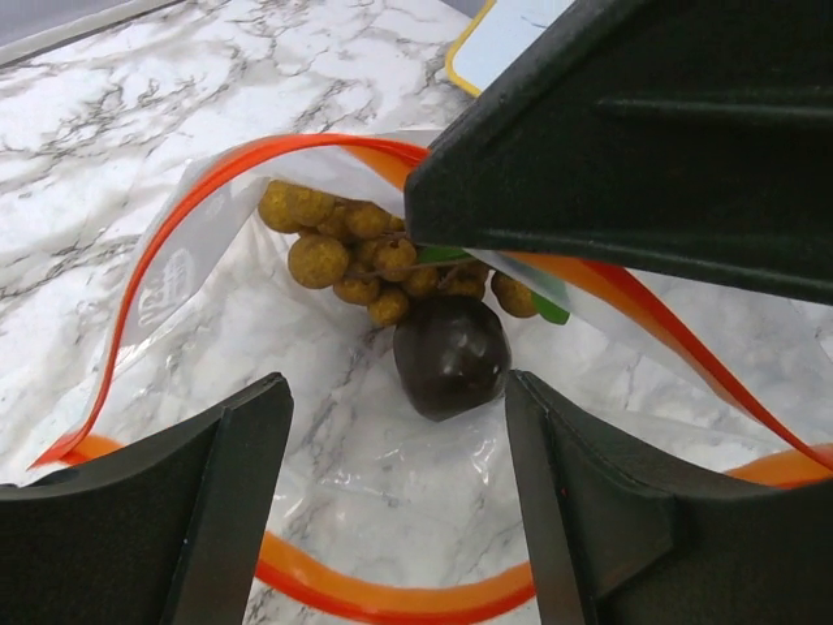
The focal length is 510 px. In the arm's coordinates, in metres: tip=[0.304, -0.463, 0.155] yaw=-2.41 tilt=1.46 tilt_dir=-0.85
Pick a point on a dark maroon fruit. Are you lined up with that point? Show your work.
Dark maroon fruit: pixel (452, 354)
Going straight down, the gripper lands at: (396, 382)
Offset right in the image ≈ 0.030 m
Offset up in the image ≈ 0.053 m
Image right, in the arm's axes = (cos(yaw), sin(yaw)) = (cos(-2.41), sin(-2.41)) = (-0.744, -0.668)
Image up, in the arm's axes = (-sin(yaw), cos(yaw)) = (0.668, -0.744)
Move = offset right * image right + offset up * image up = 0.030 * (-0.744, -0.668) + 0.053 * (0.668, -0.744) = (0.013, -0.059) m
Goal = tip + move = (0.304, -0.463) + (0.013, -0.059) = (0.317, -0.522) m
Distance to move = sqrt(0.013^2 + (-0.059)^2) = 0.060 m
Lined up (within 0.02 m)? 0.060 >= 0.02, so no
